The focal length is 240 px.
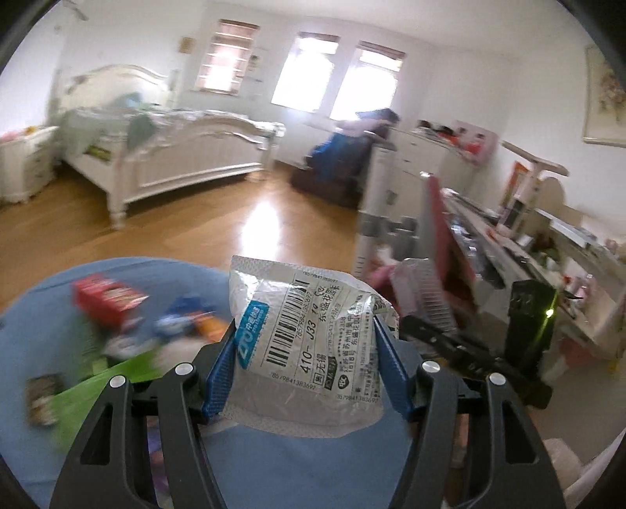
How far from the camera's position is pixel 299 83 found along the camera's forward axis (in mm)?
3024

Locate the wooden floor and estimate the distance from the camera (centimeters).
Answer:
(234, 219), 174.0 centimeters

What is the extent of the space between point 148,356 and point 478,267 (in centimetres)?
61.0

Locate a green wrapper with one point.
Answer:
(102,384)

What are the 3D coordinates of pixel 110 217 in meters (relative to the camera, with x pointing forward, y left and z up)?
(1.228, 1.368, 0.299)

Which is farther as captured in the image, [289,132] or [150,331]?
[289,132]

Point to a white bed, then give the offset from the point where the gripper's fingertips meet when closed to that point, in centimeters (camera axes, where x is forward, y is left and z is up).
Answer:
(164, 156), offset (115.2, 95.7, 72.8)

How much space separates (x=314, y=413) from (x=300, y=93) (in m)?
4.010

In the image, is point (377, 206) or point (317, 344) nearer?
point (317, 344)

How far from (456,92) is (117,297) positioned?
343.1cm

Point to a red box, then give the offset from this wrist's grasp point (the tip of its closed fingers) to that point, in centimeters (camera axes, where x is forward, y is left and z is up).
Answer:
(105, 301), offset (5.7, 21.8, -0.9)

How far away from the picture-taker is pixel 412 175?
2.085 metres

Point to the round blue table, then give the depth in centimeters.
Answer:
(294, 461), 16.8 centimeters

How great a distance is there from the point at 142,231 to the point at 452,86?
3.557 m

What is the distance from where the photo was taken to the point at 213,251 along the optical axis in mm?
1331

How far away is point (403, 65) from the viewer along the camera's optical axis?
230.1 centimetres

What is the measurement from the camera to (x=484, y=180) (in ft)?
6.023

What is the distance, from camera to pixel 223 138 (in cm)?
174.7

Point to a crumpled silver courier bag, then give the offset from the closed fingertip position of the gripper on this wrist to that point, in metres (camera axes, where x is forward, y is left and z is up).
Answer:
[313,336], offset (-0.030, -0.002, 0.002)

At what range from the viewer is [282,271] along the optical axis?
11.9cm

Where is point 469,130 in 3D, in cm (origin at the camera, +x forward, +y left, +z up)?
(191.4, -177.7, 143.1)

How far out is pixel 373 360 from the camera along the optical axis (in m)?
0.096

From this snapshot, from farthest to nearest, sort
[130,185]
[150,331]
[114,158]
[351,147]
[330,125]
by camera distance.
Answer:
1. [330,125]
2. [351,147]
3. [130,185]
4. [114,158]
5. [150,331]
